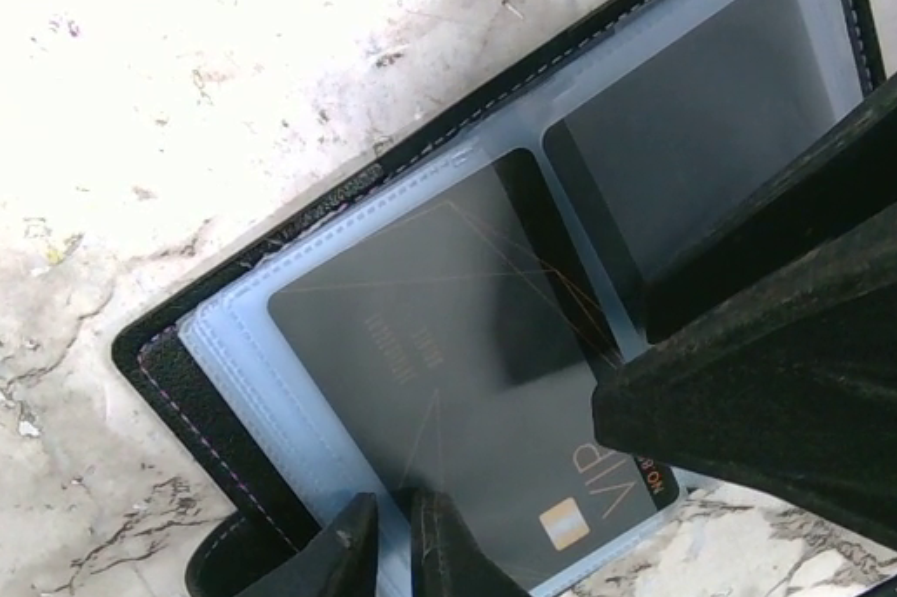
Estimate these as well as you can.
**If each half of the frame held a separate inventory, which half's inventory, right or left, would contain the card holder located at [258, 538]?**
Left

**For a narrow frame that holds only half the photo, left or right, which half should go in so the part of the card holder located at [258, 538] is excluded?**
Right

